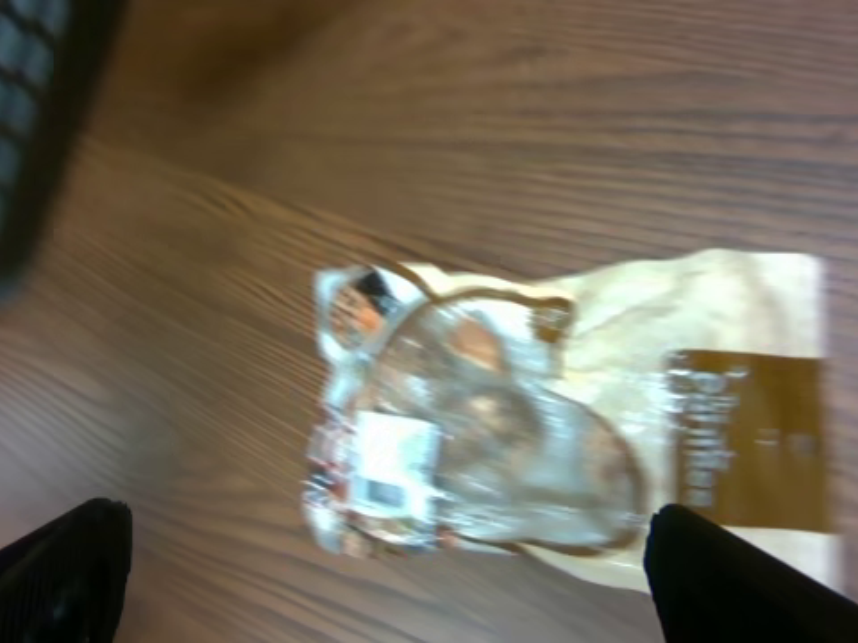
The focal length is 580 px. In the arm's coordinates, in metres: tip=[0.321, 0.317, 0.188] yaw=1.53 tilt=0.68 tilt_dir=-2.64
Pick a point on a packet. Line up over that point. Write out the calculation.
Packet: pixel (553, 404)
Where the gripper would land: (553, 446)
Offset right in the image ~ 0.000 m
Offset up in the image ~ 0.020 m
Image right, in the arm's axes = (cos(yaw), sin(yaw)) = (cos(1.53), sin(1.53)) = (0.041, 0.999)
Image up, in the arm's axes = (-sin(yaw), cos(yaw)) = (-0.999, 0.041)
Move = offset right * image right + offset up * image up = 0.000 * (0.041, 0.999) + 0.020 * (-0.999, 0.041) = (-0.020, 0.001) m
New position = tip + move = (0.321, 0.317) + (-0.020, 0.001) = (0.301, 0.318) m
Distance to move = sqrt((-0.020)**2 + 0.001**2) = 0.02002 m
Already lined up (within 0.02 m)? 0.02002 >= 0.02, so no
